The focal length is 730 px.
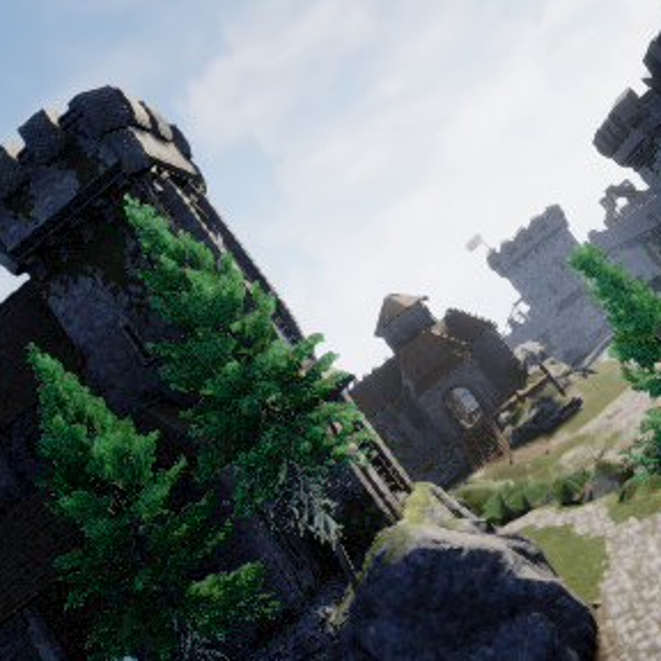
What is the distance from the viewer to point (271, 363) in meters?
21.2

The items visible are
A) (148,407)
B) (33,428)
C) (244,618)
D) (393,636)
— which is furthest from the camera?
(33,428)

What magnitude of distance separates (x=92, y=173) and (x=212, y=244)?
5293 mm

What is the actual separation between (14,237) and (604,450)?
118 ft

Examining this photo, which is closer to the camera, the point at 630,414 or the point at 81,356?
the point at 81,356

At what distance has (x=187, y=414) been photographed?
74.6ft

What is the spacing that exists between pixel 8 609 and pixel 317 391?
1329 centimetres

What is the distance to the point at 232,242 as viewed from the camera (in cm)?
3243

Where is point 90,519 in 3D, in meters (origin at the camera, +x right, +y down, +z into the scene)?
(-6.39, 4.89, 20.76)

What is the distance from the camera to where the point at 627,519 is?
2815 centimetres

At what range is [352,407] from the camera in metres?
23.1

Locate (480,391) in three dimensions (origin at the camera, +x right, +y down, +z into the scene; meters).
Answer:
(13.11, 4.87, 64.37)

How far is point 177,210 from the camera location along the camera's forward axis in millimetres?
29359

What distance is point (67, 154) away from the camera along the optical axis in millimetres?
28457

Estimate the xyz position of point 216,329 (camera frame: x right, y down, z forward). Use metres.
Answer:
(-3.34, -0.18, 22.02)

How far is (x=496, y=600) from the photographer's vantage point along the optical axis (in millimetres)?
21995

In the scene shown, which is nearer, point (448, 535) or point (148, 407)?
point (448, 535)

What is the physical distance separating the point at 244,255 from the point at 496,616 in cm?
1770

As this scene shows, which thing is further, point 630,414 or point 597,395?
point 597,395

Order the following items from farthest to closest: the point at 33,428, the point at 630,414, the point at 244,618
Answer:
the point at 630,414, the point at 33,428, the point at 244,618

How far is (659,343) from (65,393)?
1715cm

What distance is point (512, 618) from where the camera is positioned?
21.9m

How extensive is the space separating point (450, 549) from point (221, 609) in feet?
22.0
